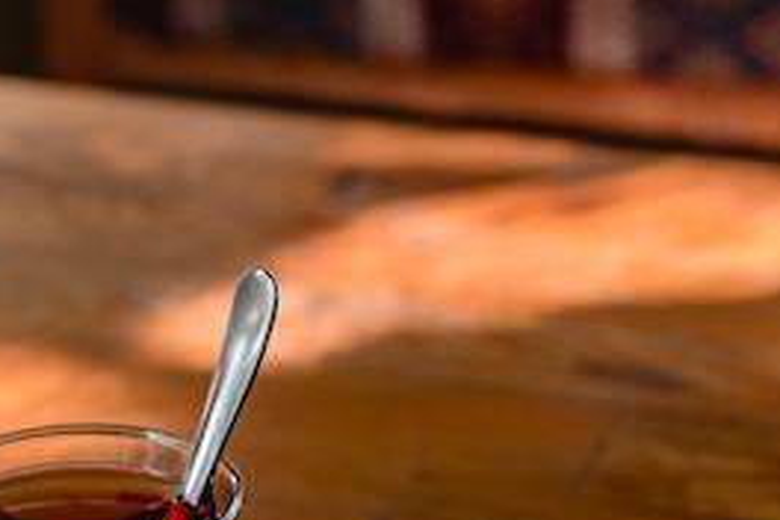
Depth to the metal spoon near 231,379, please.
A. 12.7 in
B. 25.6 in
B. 25.6 in

